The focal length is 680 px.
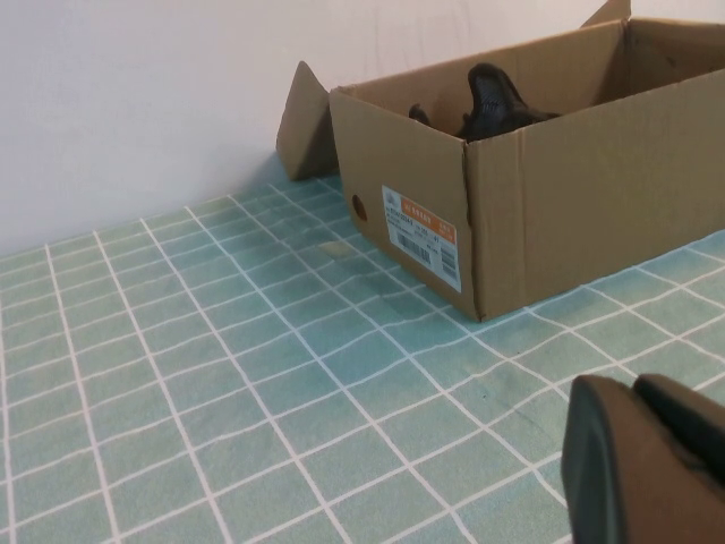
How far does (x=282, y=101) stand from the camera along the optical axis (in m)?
0.716

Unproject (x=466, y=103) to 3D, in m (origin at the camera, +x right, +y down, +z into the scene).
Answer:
(0.098, -0.161, 0.621)

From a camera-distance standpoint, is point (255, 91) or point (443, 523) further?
point (255, 91)

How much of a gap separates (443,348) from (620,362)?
0.100 meters

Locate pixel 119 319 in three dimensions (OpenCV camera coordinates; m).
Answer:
(-0.178, 0.028, 0.514)

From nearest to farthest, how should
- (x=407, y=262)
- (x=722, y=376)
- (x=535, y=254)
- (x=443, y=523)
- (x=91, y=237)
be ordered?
1. (x=443, y=523)
2. (x=722, y=376)
3. (x=535, y=254)
4. (x=407, y=262)
5. (x=91, y=237)

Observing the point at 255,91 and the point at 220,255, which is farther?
the point at 255,91

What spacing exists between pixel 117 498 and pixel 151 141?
1.356ft

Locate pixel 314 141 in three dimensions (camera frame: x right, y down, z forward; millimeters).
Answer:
(-42, -133, 651)

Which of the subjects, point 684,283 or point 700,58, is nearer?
point 684,283

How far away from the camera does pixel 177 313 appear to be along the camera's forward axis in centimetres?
51.1

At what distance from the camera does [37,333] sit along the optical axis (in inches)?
20.11

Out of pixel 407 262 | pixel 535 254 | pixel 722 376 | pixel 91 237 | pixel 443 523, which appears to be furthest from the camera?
pixel 91 237

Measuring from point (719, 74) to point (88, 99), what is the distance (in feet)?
1.689

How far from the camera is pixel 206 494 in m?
0.343

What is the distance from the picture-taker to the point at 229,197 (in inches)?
28.37

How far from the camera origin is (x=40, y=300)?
1.832ft

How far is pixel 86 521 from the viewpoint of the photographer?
0.339 m

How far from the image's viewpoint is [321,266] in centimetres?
54.4

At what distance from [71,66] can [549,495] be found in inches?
21.24

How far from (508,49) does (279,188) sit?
10.42 inches

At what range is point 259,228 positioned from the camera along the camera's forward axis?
0.632 meters

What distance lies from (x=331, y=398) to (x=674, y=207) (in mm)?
272
